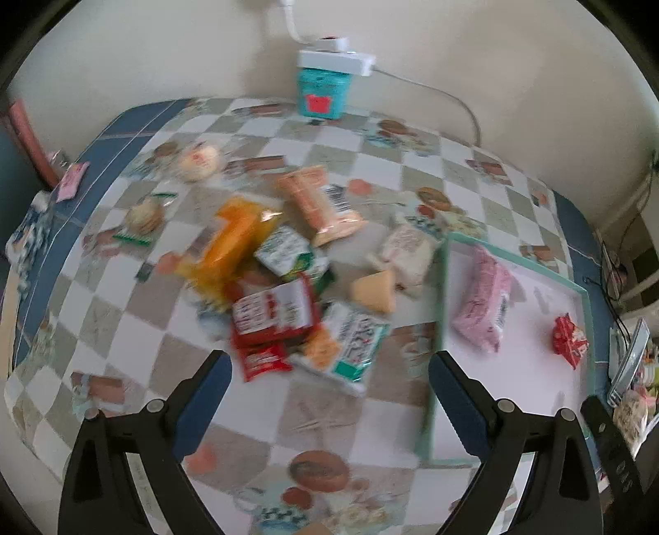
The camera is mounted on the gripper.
### Say the depth of pixel [222, 294]. Give it in cm.
22.6 cm

### I want to know how far pixel [349, 394] is from the camera. Give it in cm.
20.5 cm

### Pixel [416, 359] or pixel [461, 119], farther from camera?
pixel [461, 119]

### Need the closer of pixel [414, 303] and pixel [392, 206] to the camera.
pixel [414, 303]

### What's the range from the camera to pixel [370, 478]? Give it in cm.
17.3 cm

### what's the real distance pixel [416, 359] to pixel [461, 119]
Give it in cm.
43.7 cm

